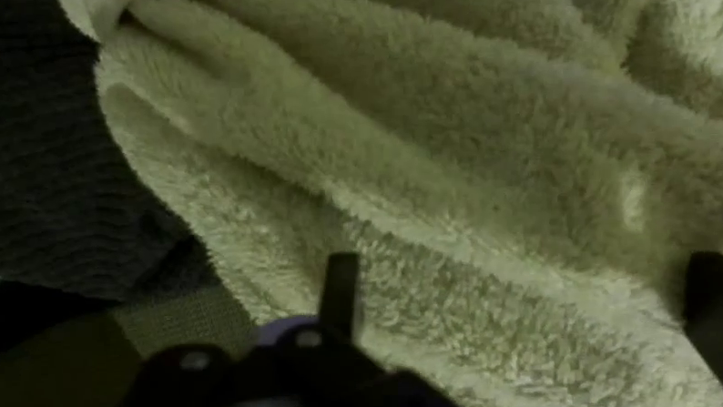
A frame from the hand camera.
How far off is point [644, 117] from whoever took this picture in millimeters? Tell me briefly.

In camera coordinates, point [644, 117] has a depth of 149 mm.

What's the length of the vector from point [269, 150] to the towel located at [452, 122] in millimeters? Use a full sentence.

The distance separating point [269, 150] and the towel located at [452, 122] is roughly 44 mm.

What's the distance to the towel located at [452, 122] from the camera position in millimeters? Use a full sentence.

From where the picture was taken, the towel located at [452, 122] is about 159 mm away.

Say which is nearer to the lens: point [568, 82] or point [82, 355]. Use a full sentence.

When point [568, 82] and point [82, 355] are compared by distance to the camera, the closer is point [568, 82].

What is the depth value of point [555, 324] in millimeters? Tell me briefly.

The distance from the camera to point [555, 324] is 153 mm.

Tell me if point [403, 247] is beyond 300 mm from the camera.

No

